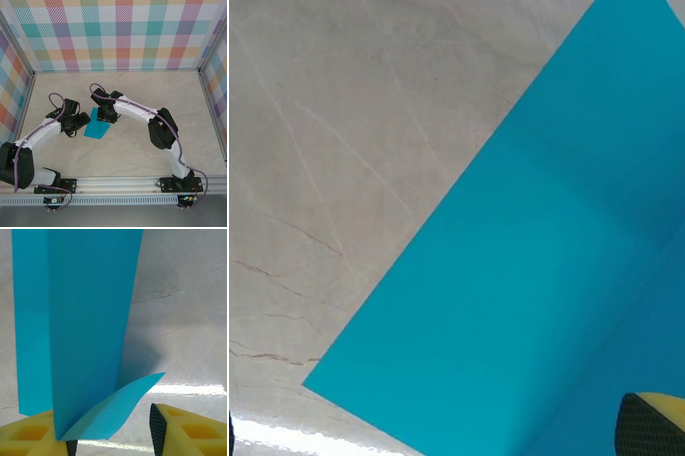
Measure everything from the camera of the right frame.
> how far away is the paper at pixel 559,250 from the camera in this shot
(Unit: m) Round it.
0.19 m.
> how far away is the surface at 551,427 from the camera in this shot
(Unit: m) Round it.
0.20 m.
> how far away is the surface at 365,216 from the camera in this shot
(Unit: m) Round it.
0.15 m.
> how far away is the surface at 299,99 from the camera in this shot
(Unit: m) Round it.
0.14 m.
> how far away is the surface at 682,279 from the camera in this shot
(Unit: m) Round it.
0.20 m.
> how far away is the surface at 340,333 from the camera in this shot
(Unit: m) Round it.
0.16 m.
